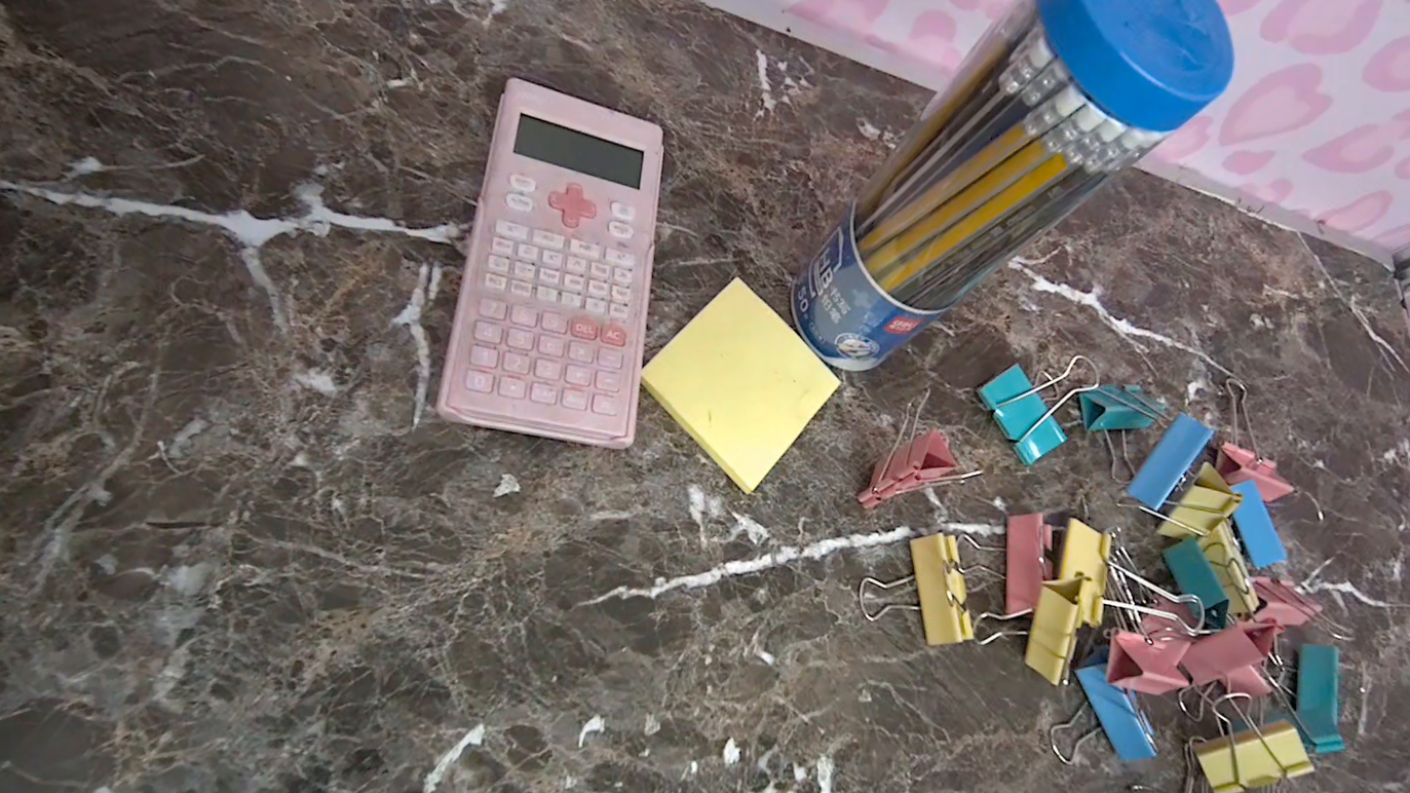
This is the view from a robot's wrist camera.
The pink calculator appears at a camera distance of 0.317 meters.
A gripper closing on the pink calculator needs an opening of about 0.079 meters.
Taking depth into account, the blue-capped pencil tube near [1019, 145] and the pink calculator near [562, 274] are 0.200 meters apart.
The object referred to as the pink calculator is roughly 0.162 meters long.
